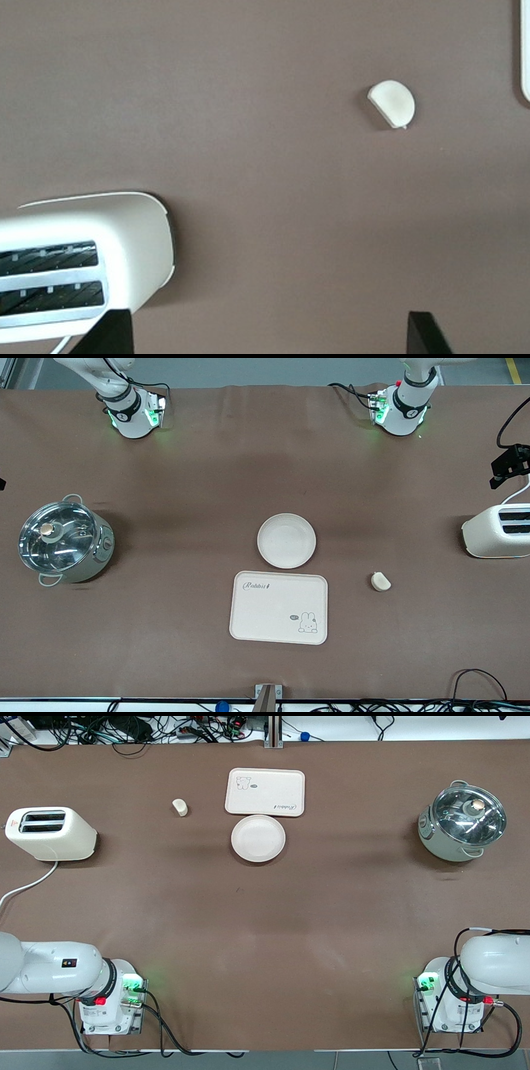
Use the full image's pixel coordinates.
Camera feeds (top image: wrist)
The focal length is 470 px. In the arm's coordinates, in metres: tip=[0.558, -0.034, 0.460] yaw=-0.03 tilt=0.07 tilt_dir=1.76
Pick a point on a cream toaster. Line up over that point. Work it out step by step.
Cream toaster: at (42, 272)
Going straight down, the gripper lands at: (297, 202)
Gap right in the image: about -0.274 m
Gap up in the image: about -0.057 m
Image right, in the arm's axes = (cos(yaw), sin(yaw)) = (cos(-0.03), sin(-0.03)) = (1.000, -0.030)
Image up, in the arm's axes = (-sin(yaw), cos(yaw)) = (0.030, 1.000)
Move = gap right * image right + gap up * image up = -0.274 * (1.000, -0.030) + (-0.057) * (0.030, 1.000) = (-0.276, -0.049) m
Target = tip + move = (0.558, -0.034) + (-0.276, -0.049) = (0.282, -0.083) m
Distance to move = sqrt((-0.276)^2 + (-0.049)^2) = 0.280 m
Lined up before moving (within 0.02 m)? 0.280 >= 0.02, so no
